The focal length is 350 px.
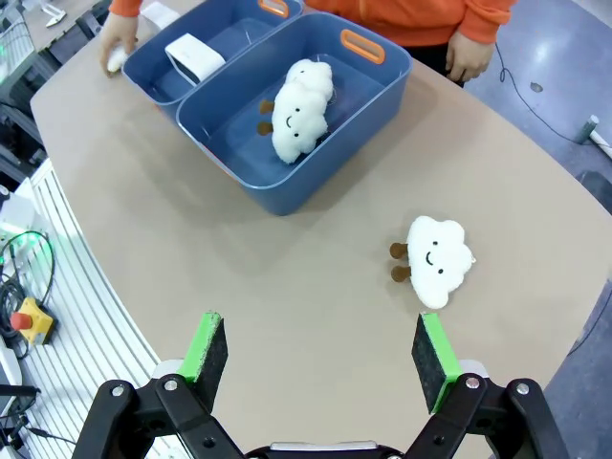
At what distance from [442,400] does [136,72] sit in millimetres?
639

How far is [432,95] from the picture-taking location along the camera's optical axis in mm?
486

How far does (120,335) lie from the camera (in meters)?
0.582

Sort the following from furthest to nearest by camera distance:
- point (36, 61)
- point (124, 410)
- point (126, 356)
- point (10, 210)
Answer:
1. point (36, 61)
2. point (10, 210)
3. point (126, 356)
4. point (124, 410)

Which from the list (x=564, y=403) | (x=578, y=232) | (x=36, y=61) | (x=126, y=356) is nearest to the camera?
(x=578, y=232)

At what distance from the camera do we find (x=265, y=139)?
487mm

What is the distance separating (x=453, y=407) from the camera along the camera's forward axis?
3.18 inches

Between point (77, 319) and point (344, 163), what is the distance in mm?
615

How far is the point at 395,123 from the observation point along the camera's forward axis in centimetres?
47.7

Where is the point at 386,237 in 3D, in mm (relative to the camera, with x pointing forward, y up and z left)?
(423, -2, -99)

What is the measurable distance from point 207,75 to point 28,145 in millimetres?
1941

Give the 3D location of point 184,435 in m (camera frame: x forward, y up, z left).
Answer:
(0.072, -0.049, 0.030)

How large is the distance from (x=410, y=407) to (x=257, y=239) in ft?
0.919

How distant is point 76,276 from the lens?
640 millimetres

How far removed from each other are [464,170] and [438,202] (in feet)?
0.211

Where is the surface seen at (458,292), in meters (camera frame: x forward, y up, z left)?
(0.389, -0.068, -0.183)

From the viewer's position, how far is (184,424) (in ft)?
0.249

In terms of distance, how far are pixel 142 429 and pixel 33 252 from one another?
2.859ft

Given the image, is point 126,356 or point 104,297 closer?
point 126,356

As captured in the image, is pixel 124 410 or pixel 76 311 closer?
pixel 124 410

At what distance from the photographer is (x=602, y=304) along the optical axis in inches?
43.35

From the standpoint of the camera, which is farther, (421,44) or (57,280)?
(57,280)

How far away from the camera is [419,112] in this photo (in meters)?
0.478
